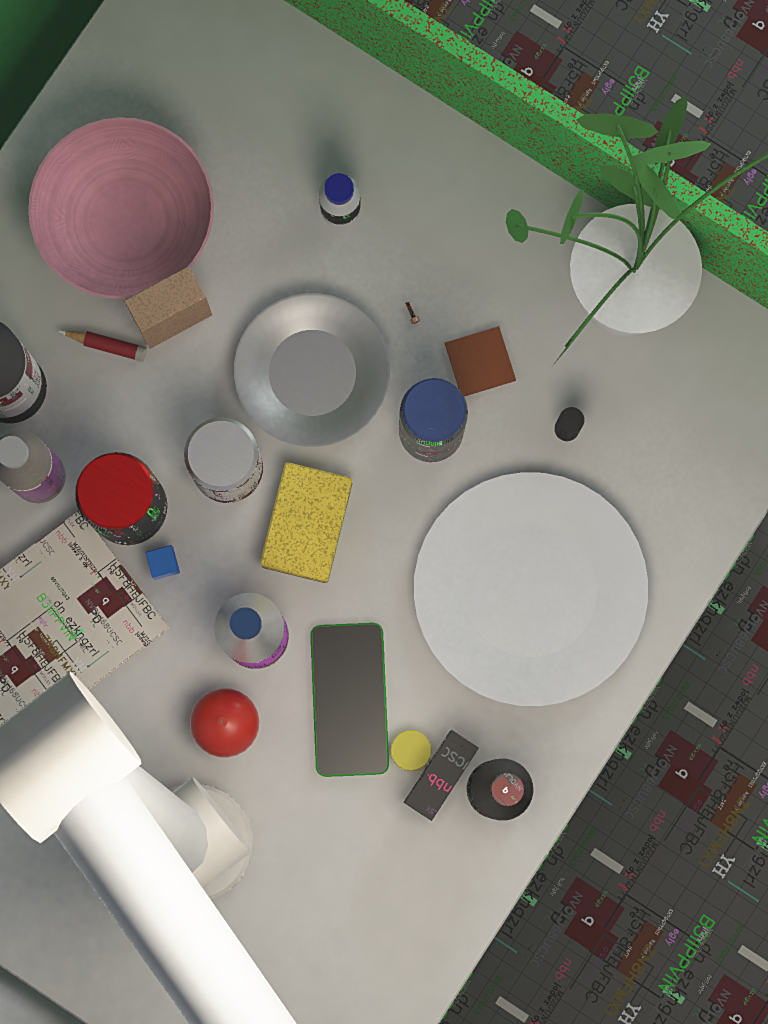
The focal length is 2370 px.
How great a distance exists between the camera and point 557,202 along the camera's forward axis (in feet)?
8.22

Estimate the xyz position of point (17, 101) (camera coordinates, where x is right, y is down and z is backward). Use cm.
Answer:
(-41.2, -46.1, -266.2)

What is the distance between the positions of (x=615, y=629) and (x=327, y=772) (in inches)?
13.01

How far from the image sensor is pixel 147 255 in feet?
8.18

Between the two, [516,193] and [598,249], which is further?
[516,193]

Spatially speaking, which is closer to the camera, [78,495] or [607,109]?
[78,495]

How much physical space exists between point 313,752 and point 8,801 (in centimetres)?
68.3

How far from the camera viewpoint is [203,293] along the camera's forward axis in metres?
2.40

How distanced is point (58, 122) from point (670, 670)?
1.23 metres

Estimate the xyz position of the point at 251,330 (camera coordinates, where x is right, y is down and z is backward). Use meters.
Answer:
(-0.138, -0.189, -2.469)

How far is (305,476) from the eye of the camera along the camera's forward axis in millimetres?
2440

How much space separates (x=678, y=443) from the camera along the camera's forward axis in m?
2.48

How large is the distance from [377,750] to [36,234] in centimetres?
63.7

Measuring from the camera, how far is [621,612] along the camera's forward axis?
2442 mm

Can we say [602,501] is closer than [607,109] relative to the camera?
Yes

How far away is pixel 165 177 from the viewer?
249.5 centimetres

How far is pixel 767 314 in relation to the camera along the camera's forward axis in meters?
2.49
